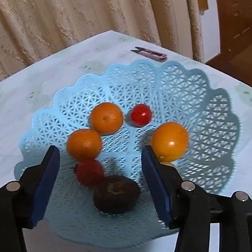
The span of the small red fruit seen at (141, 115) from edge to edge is 2.8 cm.
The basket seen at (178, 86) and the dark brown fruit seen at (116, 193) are 13.9 cm apart.
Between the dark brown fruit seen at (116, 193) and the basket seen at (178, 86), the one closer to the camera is the dark brown fruit.
